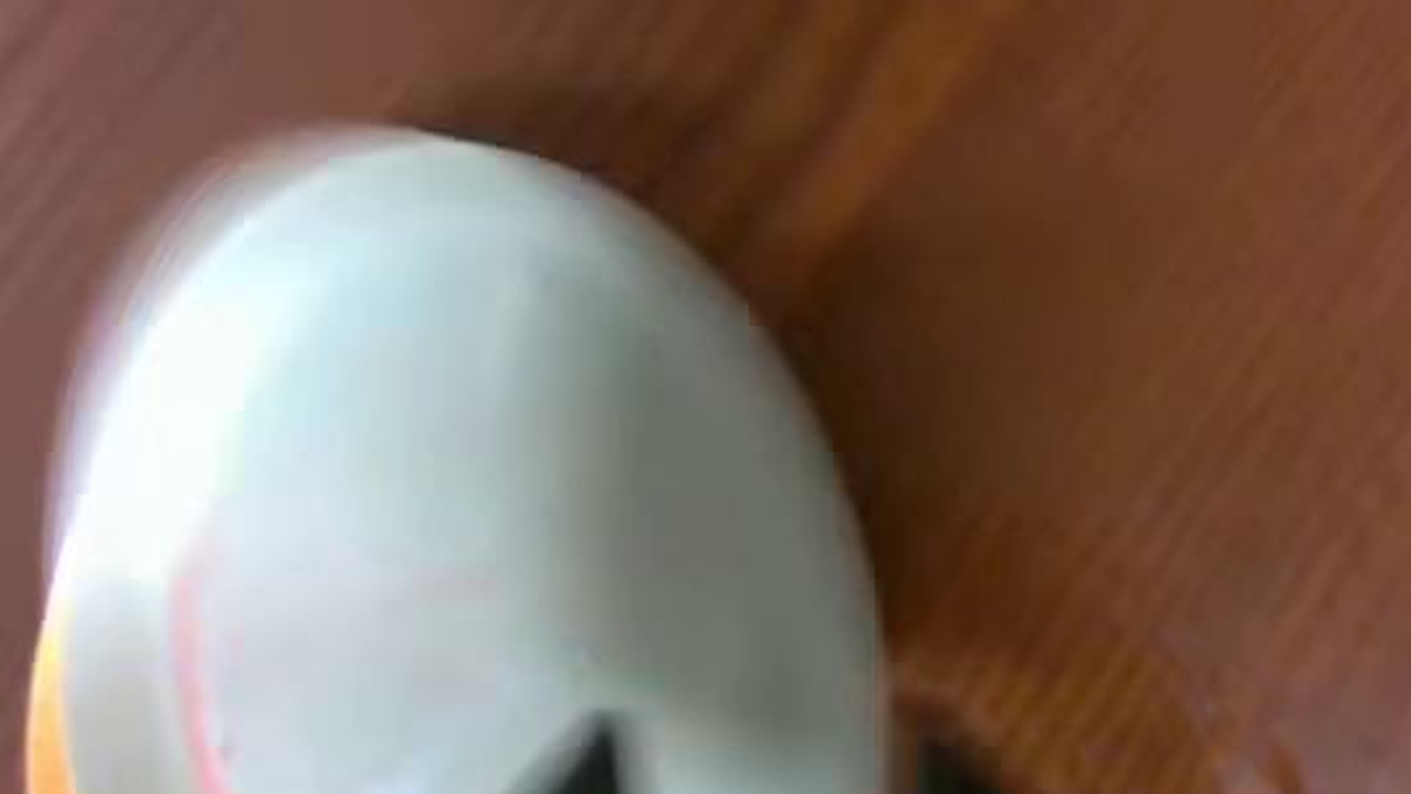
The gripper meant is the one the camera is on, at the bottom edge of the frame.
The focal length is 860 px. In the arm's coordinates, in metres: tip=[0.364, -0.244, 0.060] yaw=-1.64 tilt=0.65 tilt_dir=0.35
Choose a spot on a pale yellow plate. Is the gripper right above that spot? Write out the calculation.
Pale yellow plate: at (48, 755)
Going straight down, the gripper lands at: (835, 709)
Offset right in the image ≈ -0.168 m
Offset up in the image ≈ -0.017 m
Image right, in the arm's axes = (cos(yaw), sin(yaw)) = (cos(-1.64), sin(-1.64)) = (-0.069, -0.998)
Image up, in the arm's axes = (-sin(yaw), cos(yaw)) = (0.998, -0.069)
Move = offset right × image right + offset up × image up = -0.168 × (-0.069, -0.998) + (-0.017) × (0.998, -0.069) = (-0.005, 0.169) m
Target = tip + move = (0.364, -0.244) + (-0.005, 0.169) = (0.359, -0.075) m
Distance to move = √((-0.005)² + 0.169²) = 0.169 m
Lined up (within 0.02 m)? 0.169 ≥ 0.02, so no
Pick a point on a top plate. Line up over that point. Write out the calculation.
Top plate: at (463, 519)
Going straight down, the gripper lands at: (835, 709)
Offset right in the image ≈ -0.074 m
Offset up in the image ≈ 0.034 m
Image right, in the arm's axes = (cos(yaw), sin(yaw)) = (cos(-1.64), sin(-1.64)) = (-0.069, -0.998)
Image up, in the arm's axes = (-sin(yaw), cos(yaw)) = (0.998, -0.069)
Move = offset right × image right + offset up × image up = -0.074 × (-0.069, -0.998) + 0.034 × (0.998, -0.069) = (0.039, 0.072) m
Target = tip + move = (0.364, -0.244) + (0.039, 0.072) = (0.403, -0.172) m
Distance to move = √(0.039² + 0.072²) = 0.082 m
Lined up already (within 0.02 m)? 0.082 ≥ 0.02, so no
